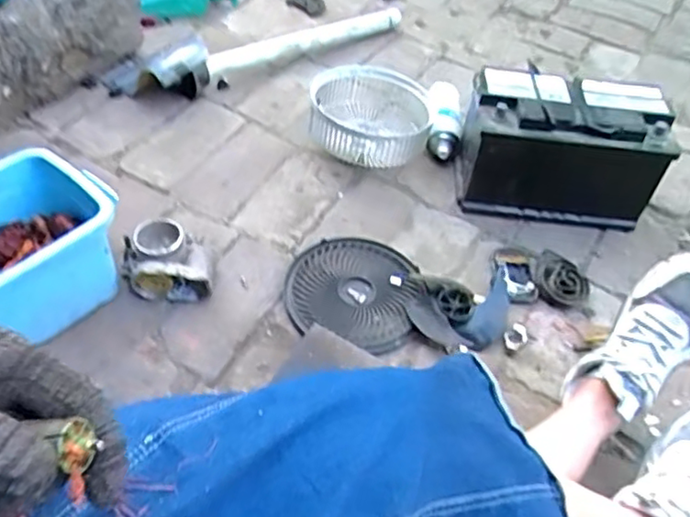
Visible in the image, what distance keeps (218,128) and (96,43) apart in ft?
0.92

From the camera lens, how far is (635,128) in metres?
0.93

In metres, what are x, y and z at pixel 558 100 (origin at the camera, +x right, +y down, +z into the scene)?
(0.316, -0.235, 0.956)

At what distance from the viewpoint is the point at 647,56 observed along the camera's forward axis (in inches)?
51.02

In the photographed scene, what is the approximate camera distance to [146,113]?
121.5 centimetres

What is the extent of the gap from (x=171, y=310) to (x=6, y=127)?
0.51 metres

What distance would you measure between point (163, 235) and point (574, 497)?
639 mm

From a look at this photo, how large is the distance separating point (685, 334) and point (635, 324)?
5.1 cm

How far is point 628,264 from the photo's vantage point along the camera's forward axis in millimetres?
984

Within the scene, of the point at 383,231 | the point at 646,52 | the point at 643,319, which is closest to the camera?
the point at 643,319

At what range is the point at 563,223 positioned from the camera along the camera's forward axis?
1044mm

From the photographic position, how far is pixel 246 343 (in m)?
0.88

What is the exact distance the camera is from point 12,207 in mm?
870

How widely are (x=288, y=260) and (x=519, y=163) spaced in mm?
386

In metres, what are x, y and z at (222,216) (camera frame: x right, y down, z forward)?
(-0.198, -0.068, 1.046)

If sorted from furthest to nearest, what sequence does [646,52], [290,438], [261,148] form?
[646,52] > [261,148] > [290,438]

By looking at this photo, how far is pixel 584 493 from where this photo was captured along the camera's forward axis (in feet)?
1.95

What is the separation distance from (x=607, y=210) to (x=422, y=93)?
39.1cm

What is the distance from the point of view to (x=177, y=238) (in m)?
0.93

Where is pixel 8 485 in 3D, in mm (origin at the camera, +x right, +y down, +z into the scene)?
(-126, 85, 243)

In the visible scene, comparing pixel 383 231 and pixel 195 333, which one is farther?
pixel 383 231

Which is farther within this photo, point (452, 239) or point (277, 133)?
point (277, 133)

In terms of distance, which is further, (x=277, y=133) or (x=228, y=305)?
(x=277, y=133)
